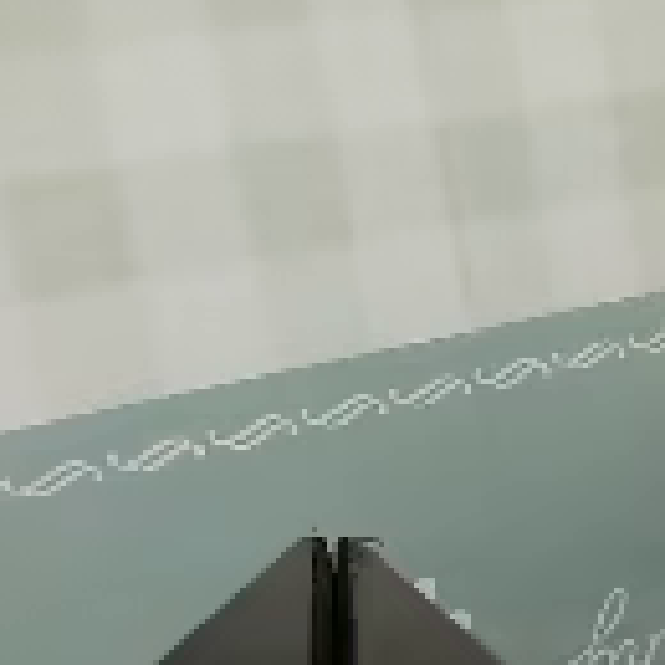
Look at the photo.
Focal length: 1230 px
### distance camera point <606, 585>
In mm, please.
Looks like 471 mm.

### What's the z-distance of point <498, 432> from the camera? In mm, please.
Roughly 456 mm.

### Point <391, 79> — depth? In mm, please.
443 mm.

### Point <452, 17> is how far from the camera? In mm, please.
Looks like 452 mm.

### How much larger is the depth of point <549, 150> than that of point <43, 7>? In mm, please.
67 mm behind.

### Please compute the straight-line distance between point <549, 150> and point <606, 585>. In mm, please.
About 169 mm apart.

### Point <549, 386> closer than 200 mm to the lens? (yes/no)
no

